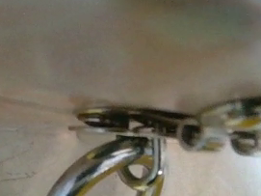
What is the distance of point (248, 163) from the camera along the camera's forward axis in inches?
7.50

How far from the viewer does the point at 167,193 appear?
0.479 feet

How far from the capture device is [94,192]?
0.121 metres

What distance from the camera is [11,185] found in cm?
10.0

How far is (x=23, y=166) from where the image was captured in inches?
4.06

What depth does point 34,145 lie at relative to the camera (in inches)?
4.19

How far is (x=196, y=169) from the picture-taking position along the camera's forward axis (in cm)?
16.2

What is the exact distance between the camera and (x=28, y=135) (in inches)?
4.13
